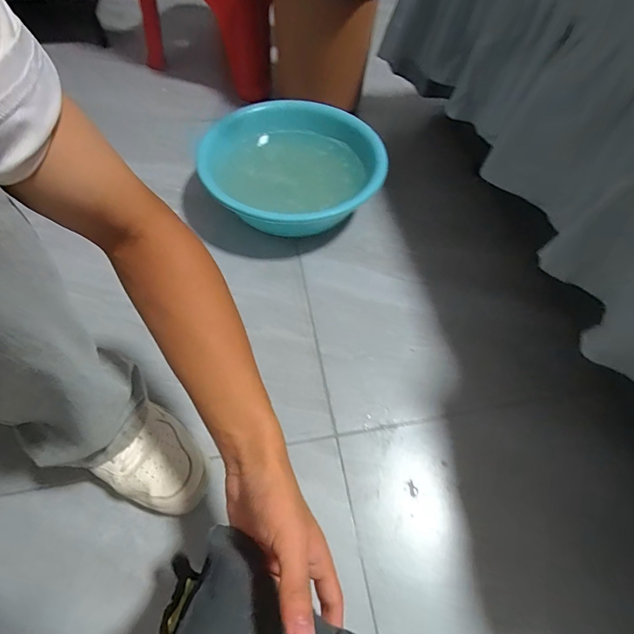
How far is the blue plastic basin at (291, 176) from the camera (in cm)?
75.8
